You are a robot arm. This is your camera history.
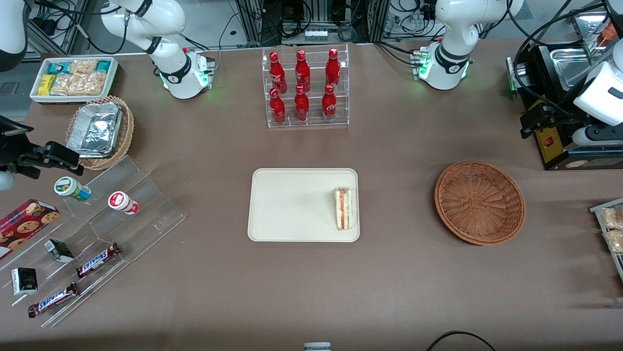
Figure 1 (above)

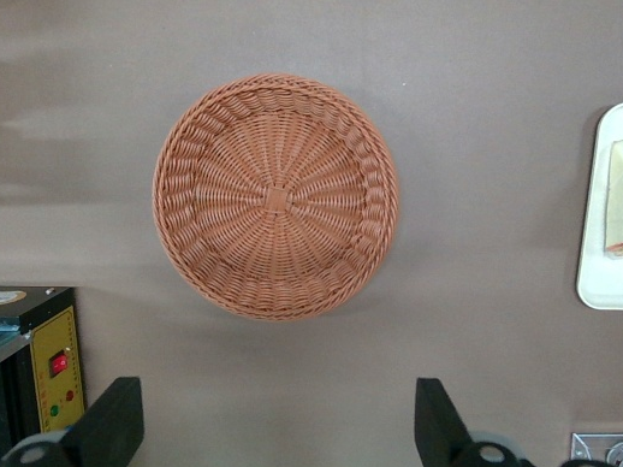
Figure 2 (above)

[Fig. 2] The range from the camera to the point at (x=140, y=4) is 0.572 metres.
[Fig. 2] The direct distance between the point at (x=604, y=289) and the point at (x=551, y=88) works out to 0.272 metres.
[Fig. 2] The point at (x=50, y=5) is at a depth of 0.577 metres.
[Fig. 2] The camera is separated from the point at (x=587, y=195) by 0.592 metres.
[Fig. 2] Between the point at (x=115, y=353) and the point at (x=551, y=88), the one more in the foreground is the point at (x=551, y=88).
